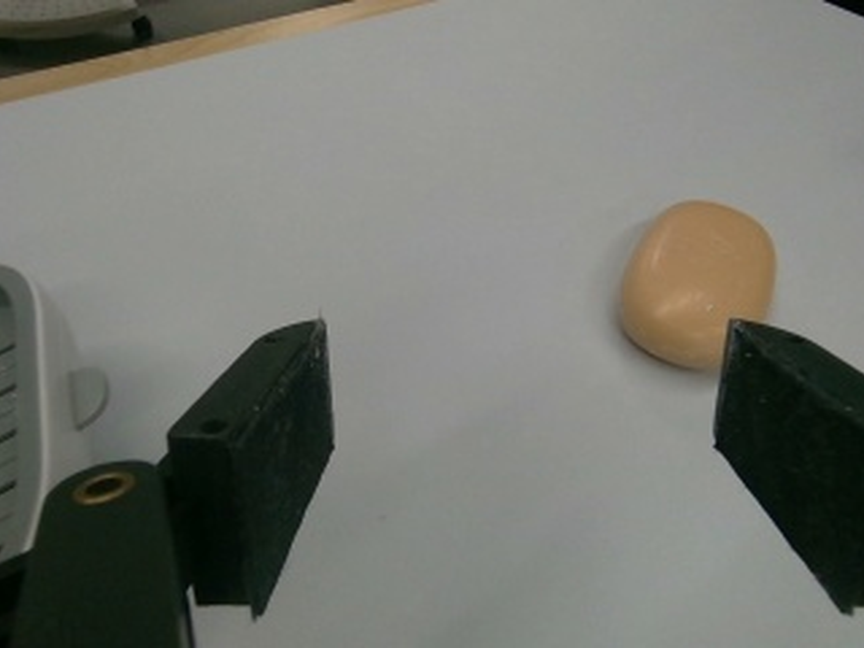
Judging by the image, how wide do you think the tan oval soap bar at [703, 263] is? Give it in centimeters. Digits only. Answer: 5.7
How far off is the tan oval soap bar at [703, 263] from whoever took this picture? Give it in centimeters. Digits only. Answer: 23.9
